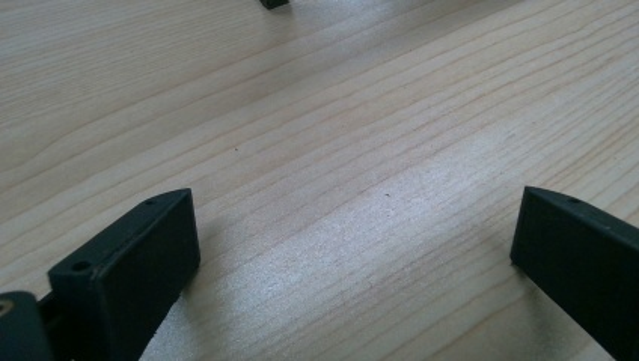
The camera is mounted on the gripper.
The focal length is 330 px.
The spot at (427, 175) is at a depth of 0.145 meters.
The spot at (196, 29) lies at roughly 0.189 meters from the camera.
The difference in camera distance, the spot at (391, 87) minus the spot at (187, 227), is 0.077 meters.
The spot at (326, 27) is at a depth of 0.188 meters.
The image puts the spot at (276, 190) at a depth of 0.143 meters.
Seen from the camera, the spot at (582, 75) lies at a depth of 0.171 meters.
